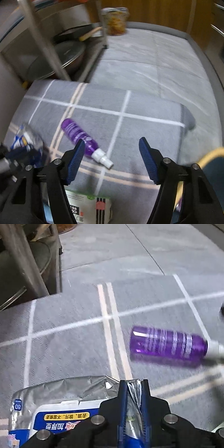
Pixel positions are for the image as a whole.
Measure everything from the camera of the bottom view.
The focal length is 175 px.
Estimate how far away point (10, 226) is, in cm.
16.0
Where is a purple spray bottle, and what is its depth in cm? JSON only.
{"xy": [167, 346], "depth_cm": 18.8}
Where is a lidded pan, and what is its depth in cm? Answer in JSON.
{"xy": [0, 285], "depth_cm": 28.8}
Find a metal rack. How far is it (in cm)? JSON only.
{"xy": [15, 230], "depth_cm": 17.3}
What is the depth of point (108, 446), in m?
0.064
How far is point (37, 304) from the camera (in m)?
0.251
